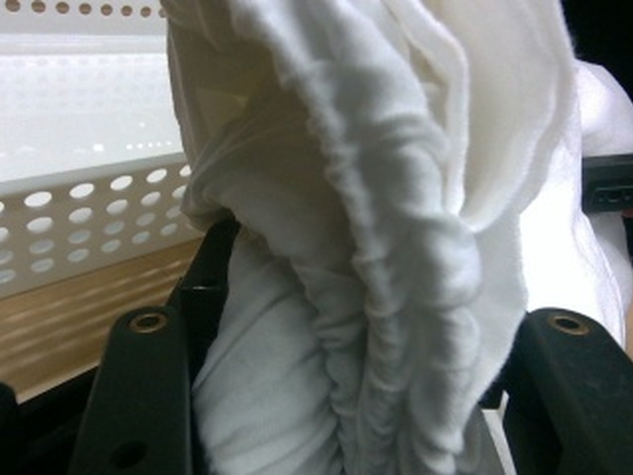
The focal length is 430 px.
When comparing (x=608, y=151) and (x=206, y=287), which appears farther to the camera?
(x=608, y=151)

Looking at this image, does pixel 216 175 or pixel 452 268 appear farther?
pixel 216 175

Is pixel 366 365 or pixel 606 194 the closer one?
pixel 366 365

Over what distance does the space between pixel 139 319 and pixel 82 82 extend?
0.898 feet

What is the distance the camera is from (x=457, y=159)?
6.5cm

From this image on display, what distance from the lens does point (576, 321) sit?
74 mm

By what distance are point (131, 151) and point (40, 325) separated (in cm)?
12.4

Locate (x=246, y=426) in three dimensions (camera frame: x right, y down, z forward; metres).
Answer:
(-0.011, 0.029, 0.065)

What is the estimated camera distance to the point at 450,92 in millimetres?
65

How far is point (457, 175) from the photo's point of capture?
65 millimetres

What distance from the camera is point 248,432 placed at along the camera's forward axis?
0.213 ft

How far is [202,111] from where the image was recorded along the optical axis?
0.09 meters

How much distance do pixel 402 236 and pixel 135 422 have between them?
0.04 m

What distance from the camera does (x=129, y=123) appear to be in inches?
10.95

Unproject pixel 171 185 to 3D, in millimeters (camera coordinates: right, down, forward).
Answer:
(-64, -23, 185)

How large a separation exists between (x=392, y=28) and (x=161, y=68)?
1.010ft

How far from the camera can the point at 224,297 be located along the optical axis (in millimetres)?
77

